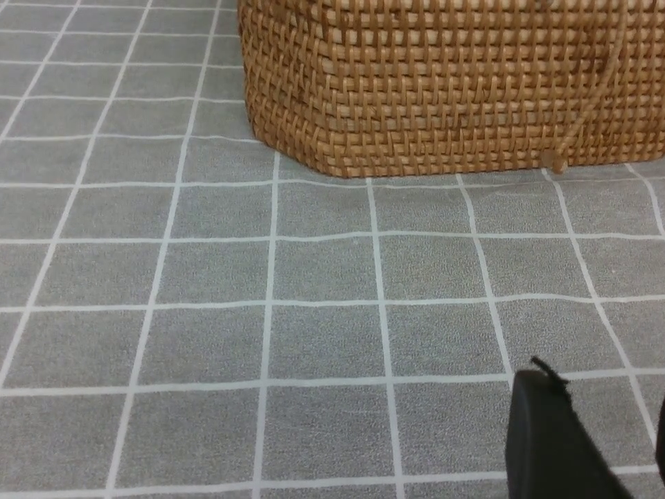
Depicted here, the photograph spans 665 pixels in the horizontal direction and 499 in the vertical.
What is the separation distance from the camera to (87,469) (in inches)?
8.54

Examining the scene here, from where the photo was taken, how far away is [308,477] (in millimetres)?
214

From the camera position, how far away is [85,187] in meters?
0.320

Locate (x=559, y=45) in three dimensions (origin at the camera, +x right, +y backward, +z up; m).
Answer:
(0.106, -0.289, 0.095)

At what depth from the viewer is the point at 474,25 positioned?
0.918 ft

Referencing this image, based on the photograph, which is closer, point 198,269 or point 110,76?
point 198,269

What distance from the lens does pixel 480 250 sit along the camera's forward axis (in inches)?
11.48

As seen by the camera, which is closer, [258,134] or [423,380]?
[423,380]

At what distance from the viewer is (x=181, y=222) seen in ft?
0.994

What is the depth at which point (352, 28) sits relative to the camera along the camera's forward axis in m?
0.276

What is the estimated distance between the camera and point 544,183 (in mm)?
327

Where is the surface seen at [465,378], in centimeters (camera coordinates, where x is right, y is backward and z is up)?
(5.2, -24.2, -5.1)

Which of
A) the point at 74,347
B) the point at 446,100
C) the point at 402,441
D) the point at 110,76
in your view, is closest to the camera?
the point at 402,441

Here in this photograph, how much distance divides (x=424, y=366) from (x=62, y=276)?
0.524 feet

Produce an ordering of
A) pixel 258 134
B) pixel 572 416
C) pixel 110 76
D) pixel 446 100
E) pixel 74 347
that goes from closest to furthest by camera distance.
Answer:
1. pixel 572 416
2. pixel 74 347
3. pixel 446 100
4. pixel 258 134
5. pixel 110 76

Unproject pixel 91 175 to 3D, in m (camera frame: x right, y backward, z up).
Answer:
(-0.122, -0.328, 0.038)

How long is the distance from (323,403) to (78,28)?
340 mm

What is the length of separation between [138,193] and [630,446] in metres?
0.247

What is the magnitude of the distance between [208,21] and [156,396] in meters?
0.306

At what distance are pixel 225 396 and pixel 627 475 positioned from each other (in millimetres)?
147

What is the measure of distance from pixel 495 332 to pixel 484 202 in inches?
3.27

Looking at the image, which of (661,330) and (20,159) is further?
(20,159)

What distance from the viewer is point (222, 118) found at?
367 mm
